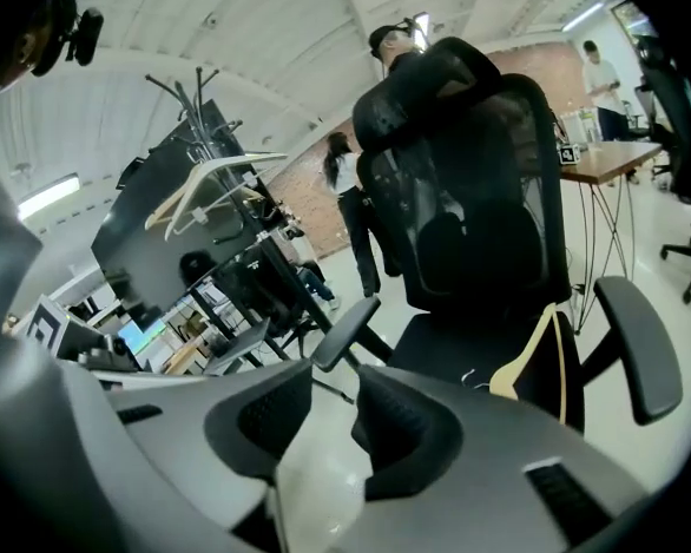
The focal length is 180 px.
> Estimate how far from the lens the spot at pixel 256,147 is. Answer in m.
2.71
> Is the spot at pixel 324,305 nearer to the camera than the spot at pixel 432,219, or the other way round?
spot at pixel 432,219
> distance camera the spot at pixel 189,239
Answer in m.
0.64
